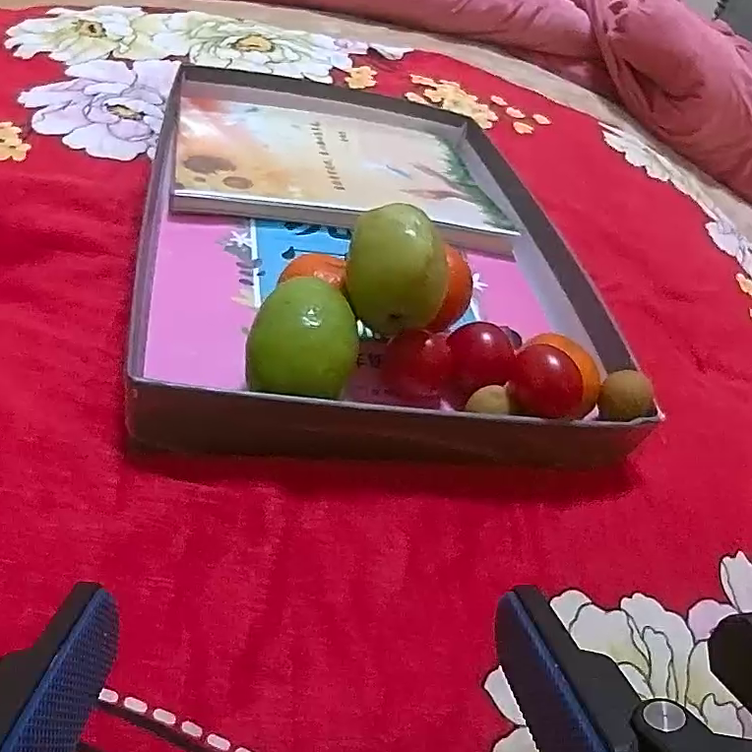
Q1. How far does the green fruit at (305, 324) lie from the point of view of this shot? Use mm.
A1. 204 mm.

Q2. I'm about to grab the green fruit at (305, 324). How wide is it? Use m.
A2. 0.038 m.

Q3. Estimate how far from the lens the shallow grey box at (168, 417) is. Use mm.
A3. 200 mm.

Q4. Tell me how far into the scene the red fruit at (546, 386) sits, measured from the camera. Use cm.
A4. 21.9 cm.

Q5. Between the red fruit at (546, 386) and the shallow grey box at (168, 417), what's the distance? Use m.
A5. 0.139 m.

